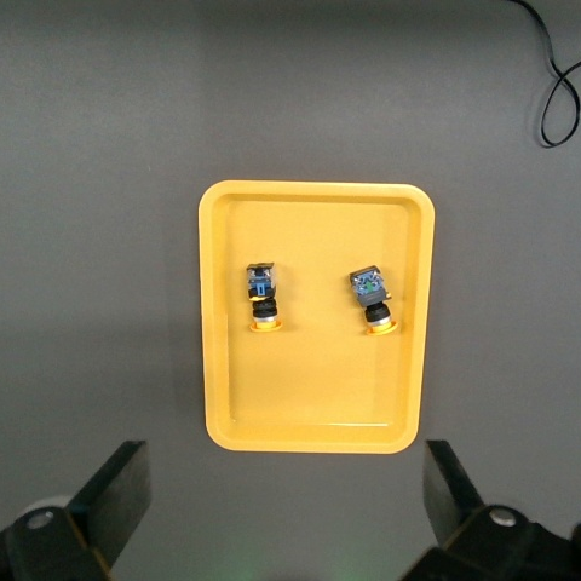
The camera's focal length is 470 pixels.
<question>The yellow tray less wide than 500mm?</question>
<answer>yep</answer>
